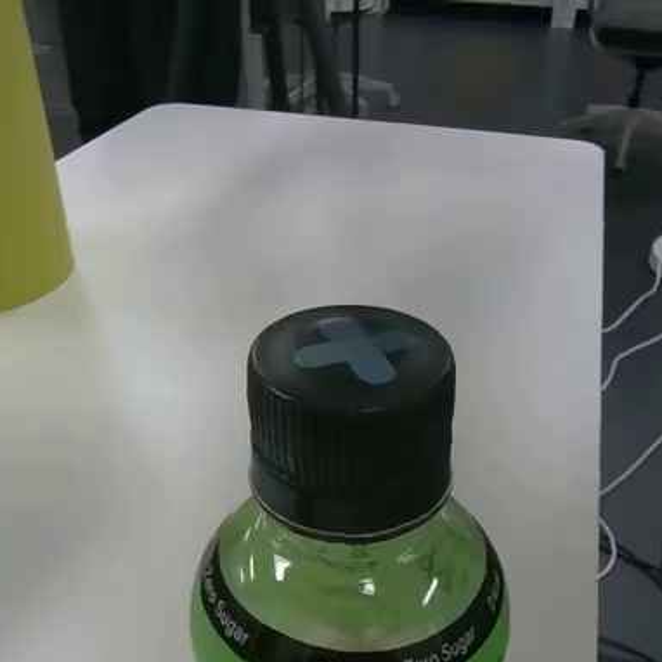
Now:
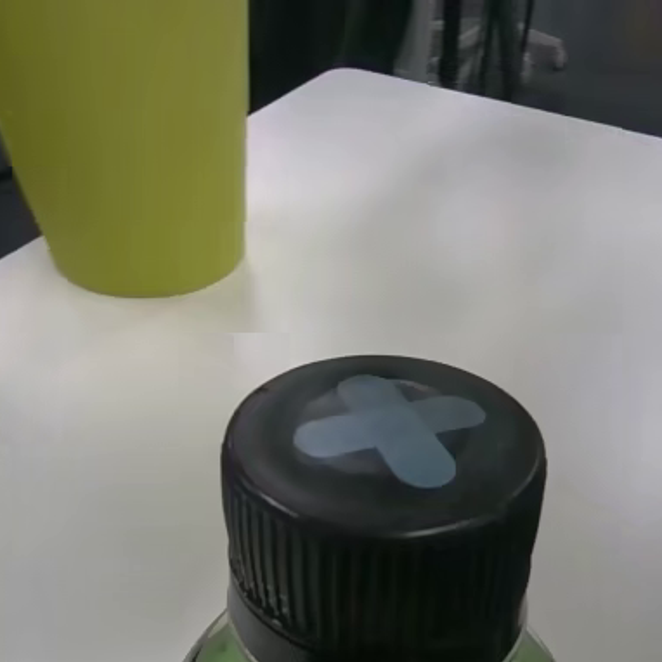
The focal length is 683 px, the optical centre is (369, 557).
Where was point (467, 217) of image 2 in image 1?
[294, 212]
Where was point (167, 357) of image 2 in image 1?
out of view
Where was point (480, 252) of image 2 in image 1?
[309, 239]
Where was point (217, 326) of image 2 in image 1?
[50, 333]
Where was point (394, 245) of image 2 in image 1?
[225, 243]
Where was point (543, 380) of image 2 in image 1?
hidden
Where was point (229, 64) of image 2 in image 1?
[13, 71]
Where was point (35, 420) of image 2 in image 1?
out of view
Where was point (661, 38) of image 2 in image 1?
[483, 74]
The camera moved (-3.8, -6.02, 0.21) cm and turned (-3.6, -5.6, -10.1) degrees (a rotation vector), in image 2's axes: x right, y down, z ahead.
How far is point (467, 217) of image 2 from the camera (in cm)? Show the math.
Match in image 1: (294, 212)
Lens distortion: small
With the camera's turn undone = (294, 212) rotated by (3.6, 5.6, 10.1) degrees = (427, 155)
Disparity in y = 155 - 217 = -62 px
Pixels from centre = 155 - 557 = -402 px
Depth = (focal length × move down - pixels from centre × move ahead) / disparity = (683 × (-6.02) - (-402) × 0.21) / (-62) = (-4111.66 - (-84.42)) / (-62) = -4027.24 / (-62) = 65.0 cm
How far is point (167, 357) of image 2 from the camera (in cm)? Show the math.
Match in image 1: out of view, so can't triangulate
Depth by eye ≈ 47.8 cm
